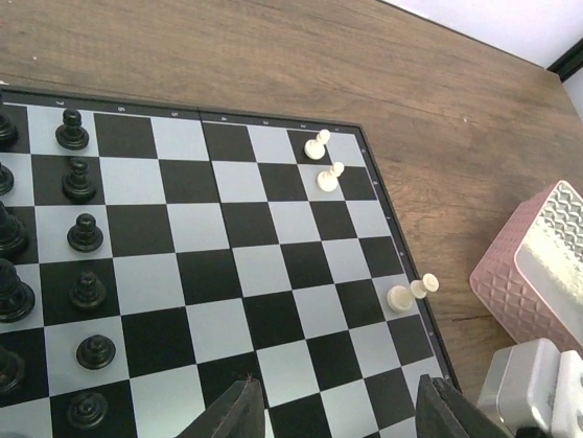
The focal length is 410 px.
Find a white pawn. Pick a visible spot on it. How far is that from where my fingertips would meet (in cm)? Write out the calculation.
Where the fingertips would meet: at (341, 403), depth ≈ 9.5 cm
White pawn: at (315, 148), depth ≈ 30.7 cm
Ahead = object depth − fingertip depth = 30.7 − 9.5 = 21.2 cm
Right of the fingertips ≈ -1.8 cm
Down from the fingertips ≈ -11.4 cm
Distance = √(ahead² + right² + down²) = √(21.2² + (-1.8)² + (-11.4)²) = 24.1 cm
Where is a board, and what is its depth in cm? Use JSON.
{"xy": [240, 271], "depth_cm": 24.5}
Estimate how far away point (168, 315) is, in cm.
21.5
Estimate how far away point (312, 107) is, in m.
0.36
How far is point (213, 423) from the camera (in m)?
0.07
